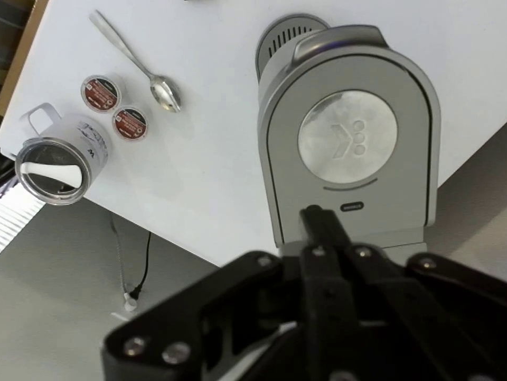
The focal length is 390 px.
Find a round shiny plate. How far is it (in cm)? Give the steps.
Location: (348, 136)
Edges: (306, 166), (388, 107)
Apparent size = √((388 − 306)² + (166 − 107)²) = 101 px
True size ≈ 6.2 cm
Distance from the camera = focal length × true size / apparent size = 390 × 6.2 / 101 = 23.9 cm
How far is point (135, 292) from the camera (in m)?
1.031
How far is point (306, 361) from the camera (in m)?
0.081
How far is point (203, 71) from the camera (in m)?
0.520
